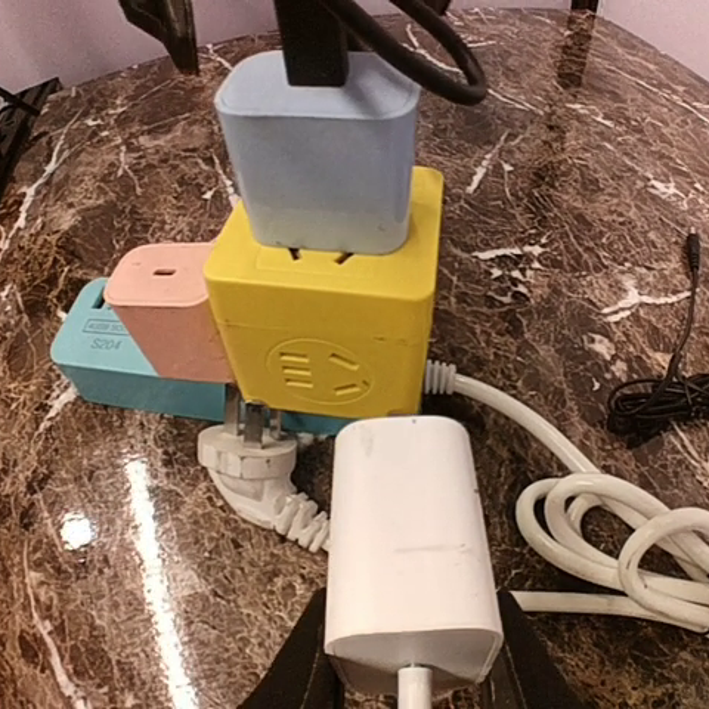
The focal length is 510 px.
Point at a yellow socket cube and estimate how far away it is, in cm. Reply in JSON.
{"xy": [331, 316], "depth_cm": 12.4}
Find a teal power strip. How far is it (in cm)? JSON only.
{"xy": [104, 362], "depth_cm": 17.5}
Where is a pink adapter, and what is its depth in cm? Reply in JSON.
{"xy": [169, 310], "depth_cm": 14.0}
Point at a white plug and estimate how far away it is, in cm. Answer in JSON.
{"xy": [405, 548], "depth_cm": 7.4}
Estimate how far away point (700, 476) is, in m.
0.188
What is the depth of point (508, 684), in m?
0.066
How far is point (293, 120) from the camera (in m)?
0.092
